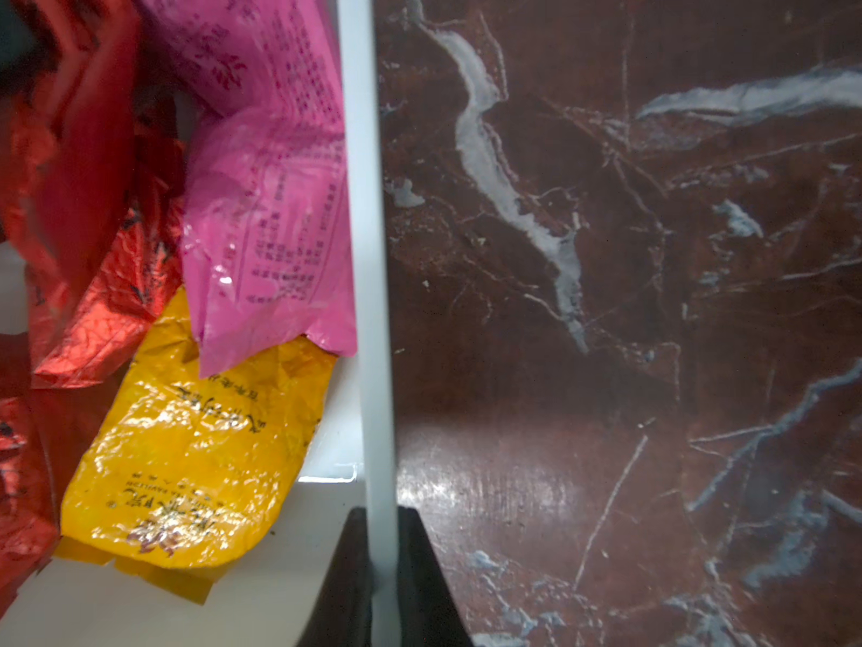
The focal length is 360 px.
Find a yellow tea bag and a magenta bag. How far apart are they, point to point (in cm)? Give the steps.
Yellow tea bag: pixel (182, 481), depth ≈ 10.8 cm
Magenta bag: pixel (265, 239), depth ≈ 8.8 cm
Difference in the image plane ≈ 7.0 cm
Depth difference = 10.8 - 8.8 = 2.0 cm
Distance = √(difference in the image plane² + depth difference²) = √(7.0² + 2.0²) = 7.3 cm
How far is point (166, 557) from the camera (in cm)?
11.2
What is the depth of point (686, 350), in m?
0.122
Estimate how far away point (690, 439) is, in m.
0.124
